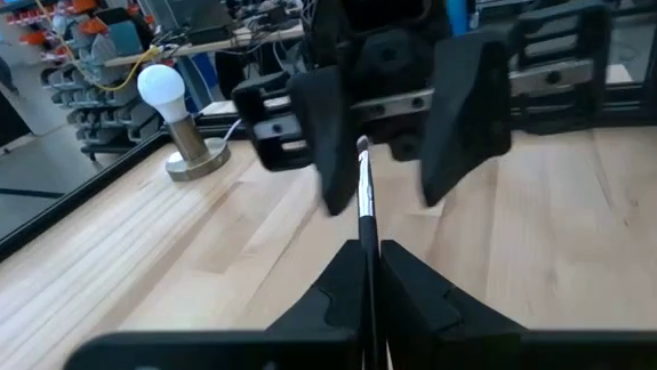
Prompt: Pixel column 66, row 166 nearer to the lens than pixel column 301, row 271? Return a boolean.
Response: False

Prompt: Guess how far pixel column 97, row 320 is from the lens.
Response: I'd say 339mm.

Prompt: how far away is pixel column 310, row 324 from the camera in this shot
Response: About 60mm from the camera.

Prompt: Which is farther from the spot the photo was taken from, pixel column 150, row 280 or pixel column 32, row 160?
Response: It's pixel column 32, row 160.

